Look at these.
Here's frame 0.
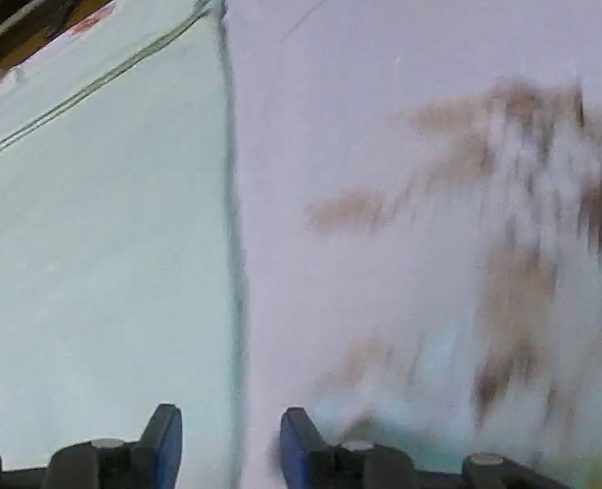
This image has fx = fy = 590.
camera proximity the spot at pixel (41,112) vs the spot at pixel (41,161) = The spot at pixel (41,161).
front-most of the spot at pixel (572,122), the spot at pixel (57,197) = The spot at pixel (572,122).
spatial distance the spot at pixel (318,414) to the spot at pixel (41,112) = 17 inches.
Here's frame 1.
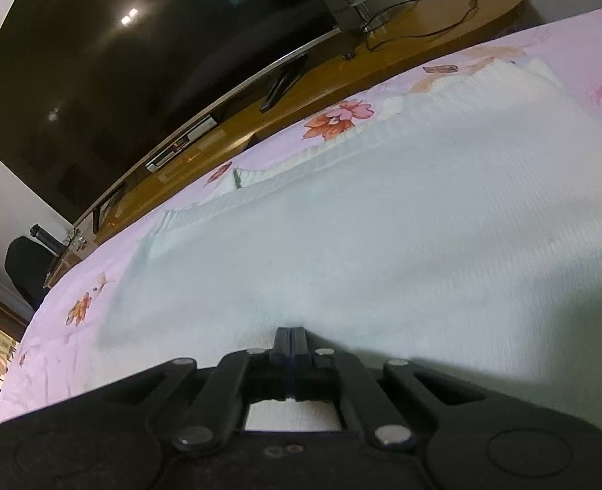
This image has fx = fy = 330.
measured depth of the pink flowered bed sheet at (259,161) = 12 inches.
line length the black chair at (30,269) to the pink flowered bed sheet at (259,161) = 90 inches.
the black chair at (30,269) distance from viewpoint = 68 inches.
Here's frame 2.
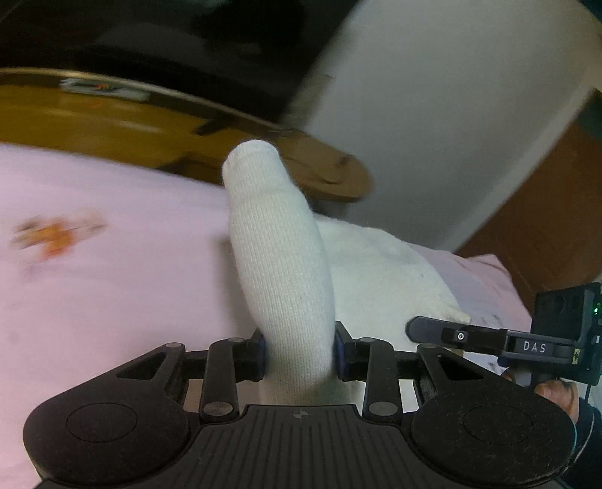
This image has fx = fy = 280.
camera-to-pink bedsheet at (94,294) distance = 9 inches.
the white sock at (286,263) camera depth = 5 inches.
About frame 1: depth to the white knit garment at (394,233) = 6 inches.
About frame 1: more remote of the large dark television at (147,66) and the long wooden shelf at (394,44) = The large dark television.
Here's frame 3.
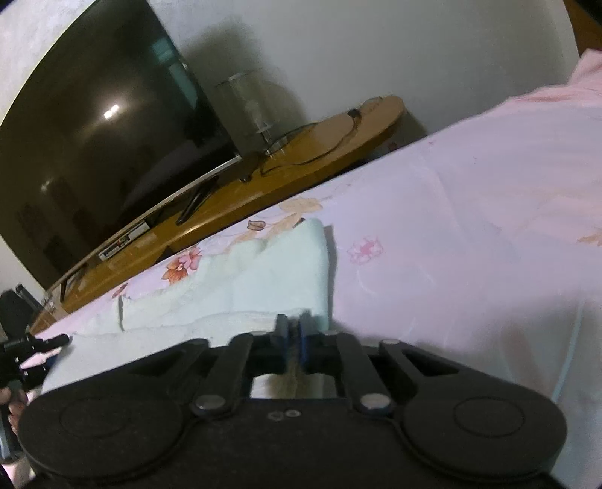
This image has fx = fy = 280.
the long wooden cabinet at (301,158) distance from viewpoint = 26 inches.
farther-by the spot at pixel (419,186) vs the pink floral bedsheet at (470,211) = 2 inches.
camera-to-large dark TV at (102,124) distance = 24 inches.
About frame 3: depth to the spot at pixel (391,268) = 7 inches.
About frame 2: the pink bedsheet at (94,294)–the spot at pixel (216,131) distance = 26 inches.
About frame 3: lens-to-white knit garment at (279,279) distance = 8 inches.
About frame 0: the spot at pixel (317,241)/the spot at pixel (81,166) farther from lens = The spot at pixel (81,166).
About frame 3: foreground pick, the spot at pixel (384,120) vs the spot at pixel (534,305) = The spot at pixel (534,305).
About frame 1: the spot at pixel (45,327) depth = 18 inches.
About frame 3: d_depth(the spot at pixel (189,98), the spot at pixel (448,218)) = 17 inches.
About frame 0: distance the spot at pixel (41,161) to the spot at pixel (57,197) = 3 inches.
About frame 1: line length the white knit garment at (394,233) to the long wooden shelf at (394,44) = 23 inches.
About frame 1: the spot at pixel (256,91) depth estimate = 31 inches.
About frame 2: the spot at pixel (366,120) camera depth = 43 inches.
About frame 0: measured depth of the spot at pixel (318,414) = 7 inches.
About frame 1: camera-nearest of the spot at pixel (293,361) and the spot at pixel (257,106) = The spot at pixel (293,361).
